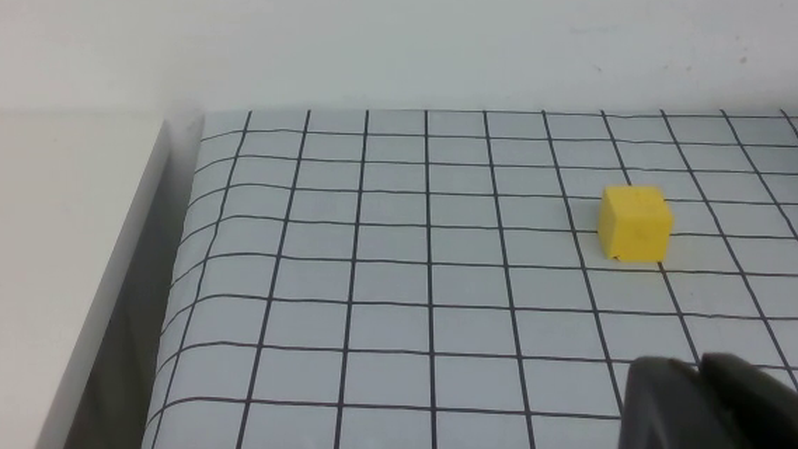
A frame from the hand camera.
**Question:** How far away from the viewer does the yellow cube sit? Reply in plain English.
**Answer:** It's roughly 498 mm from the lens.

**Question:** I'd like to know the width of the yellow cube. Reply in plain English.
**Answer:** It measures about 43 mm.

